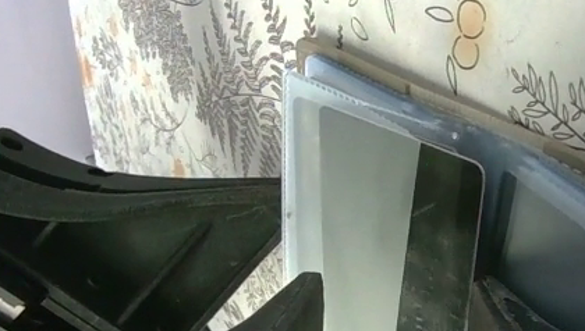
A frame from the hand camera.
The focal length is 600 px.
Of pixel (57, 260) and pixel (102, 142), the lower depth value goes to pixel (57, 260).
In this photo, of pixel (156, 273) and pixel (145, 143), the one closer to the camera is pixel (156, 273).
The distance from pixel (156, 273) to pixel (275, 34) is 9.7 cm.
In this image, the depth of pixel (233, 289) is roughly 23.1 cm.
